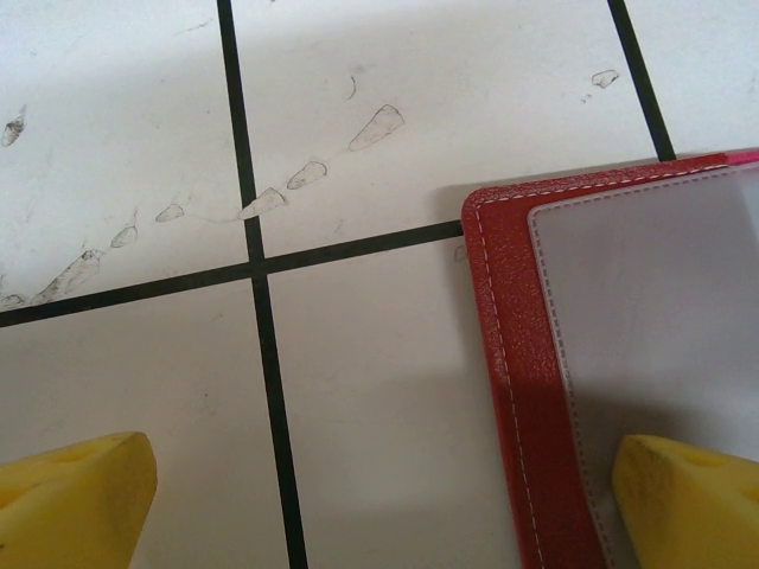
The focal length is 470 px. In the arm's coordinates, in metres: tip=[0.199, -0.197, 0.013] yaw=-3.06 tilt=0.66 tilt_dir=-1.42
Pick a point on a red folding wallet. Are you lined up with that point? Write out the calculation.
Red folding wallet: at (504, 356)
Where the gripper would land if lowered vertically: (386, 451)
Offset right in the picture ≈ 0.025 m
Offset up in the picture ≈ 0.020 m
Picture right, in the arm's axes = (cos(yaw), sin(yaw)) = (cos(-3.06), sin(-3.06)) = (-0.997, -0.082)
Picture up, in the arm's axes = (-sin(yaw), cos(yaw)) = (0.082, -0.997)
Move = offset right × picture right + offset up × picture up = 0.025 × (-0.997, -0.082) + 0.020 × (0.082, -0.997) = (-0.023, -0.022) m
New position = tip + move = (0.199, -0.197) + (-0.023, -0.022) = (0.176, -0.219) m
Length of the move = √((-0.023)² + (-0.022)²) = 0.032 m
Lined up (within 0.02 m)? 0.032 ≥ 0.02, so no
